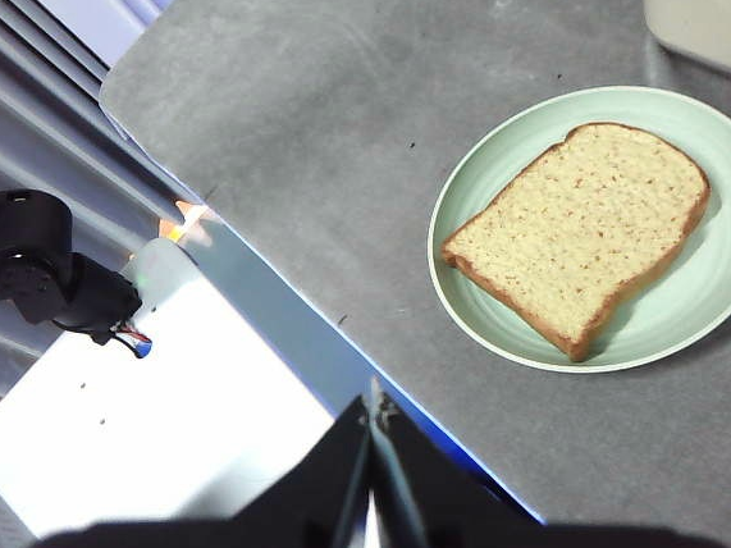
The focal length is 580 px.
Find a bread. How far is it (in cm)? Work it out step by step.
Pixel: (592, 222)
Edges: (509, 305), (661, 138)
Size in pixels = sqrt((661 - 509)^2 + (305 - 138)^2) = 226 px
True size: about 14.1 cm
Distance = focal length * true size / size in pixels = 580 * 14.1 / 226 = 36.2 cm
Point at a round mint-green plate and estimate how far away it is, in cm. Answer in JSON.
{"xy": [714, 273], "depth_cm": 32.3}
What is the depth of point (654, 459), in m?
0.305
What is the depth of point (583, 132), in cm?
38.5
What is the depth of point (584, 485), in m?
0.314
